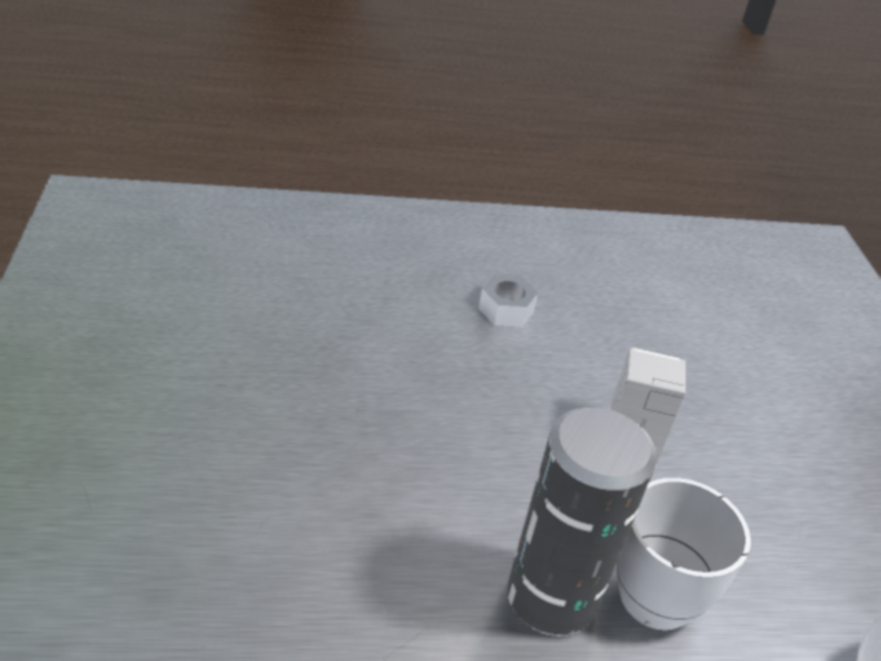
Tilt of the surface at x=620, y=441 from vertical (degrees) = 90
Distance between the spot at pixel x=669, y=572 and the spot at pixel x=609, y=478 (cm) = 8.4
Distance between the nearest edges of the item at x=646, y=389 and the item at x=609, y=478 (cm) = 9.6
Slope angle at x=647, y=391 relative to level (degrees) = 89
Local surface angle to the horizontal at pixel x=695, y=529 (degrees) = 83
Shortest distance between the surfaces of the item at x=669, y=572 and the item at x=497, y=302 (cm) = 21.5
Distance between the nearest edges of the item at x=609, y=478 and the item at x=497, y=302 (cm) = 21.6
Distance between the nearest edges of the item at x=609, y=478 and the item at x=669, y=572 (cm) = 0.4
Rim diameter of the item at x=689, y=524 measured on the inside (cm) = 6.1
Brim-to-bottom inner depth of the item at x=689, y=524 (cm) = 6.4
